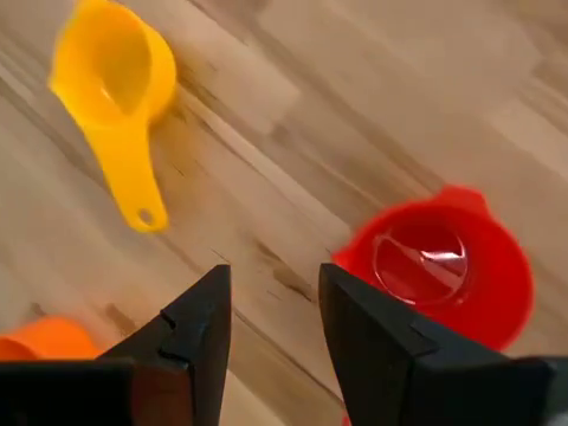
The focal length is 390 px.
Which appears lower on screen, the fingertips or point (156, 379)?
Point (156, 379).

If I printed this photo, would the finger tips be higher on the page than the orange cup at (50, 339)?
Yes.

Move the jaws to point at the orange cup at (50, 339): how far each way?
15 centimetres to the left, then 12 centimetres down.

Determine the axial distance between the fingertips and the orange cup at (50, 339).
About 13 centimetres.

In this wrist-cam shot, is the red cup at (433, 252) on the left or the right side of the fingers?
Right.

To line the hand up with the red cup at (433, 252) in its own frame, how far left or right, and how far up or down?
10 centimetres to the right, then 4 centimetres down.

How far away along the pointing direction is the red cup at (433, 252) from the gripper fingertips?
About 10 centimetres.

